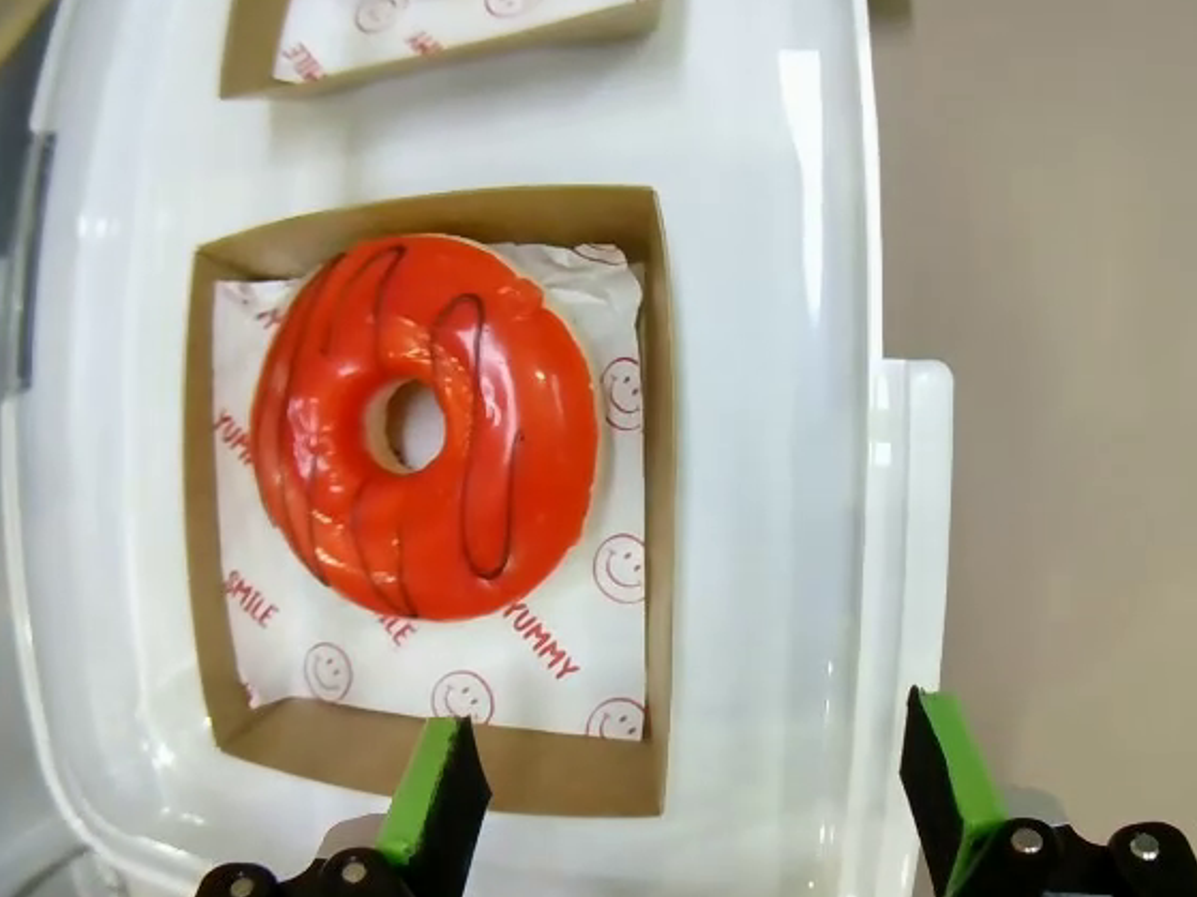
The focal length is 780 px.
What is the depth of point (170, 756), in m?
0.24
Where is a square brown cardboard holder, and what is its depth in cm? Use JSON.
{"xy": [562, 776], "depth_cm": 18.8}
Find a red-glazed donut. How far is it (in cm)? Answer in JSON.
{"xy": [448, 540], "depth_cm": 16.9}
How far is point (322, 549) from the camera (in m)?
0.18
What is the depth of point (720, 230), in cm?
18.9
